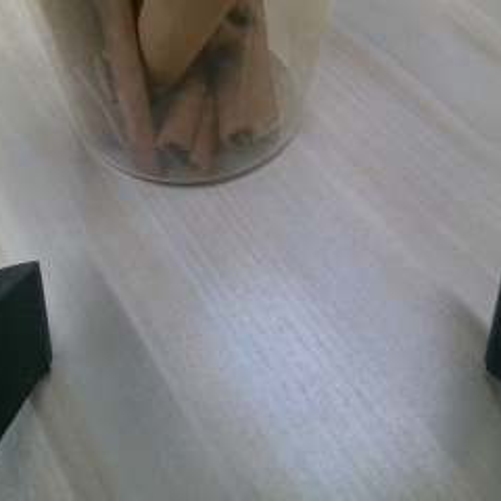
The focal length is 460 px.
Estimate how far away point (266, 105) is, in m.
0.105
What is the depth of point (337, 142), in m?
0.123
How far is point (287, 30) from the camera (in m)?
0.095
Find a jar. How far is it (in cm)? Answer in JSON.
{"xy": [186, 72], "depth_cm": 9.4}
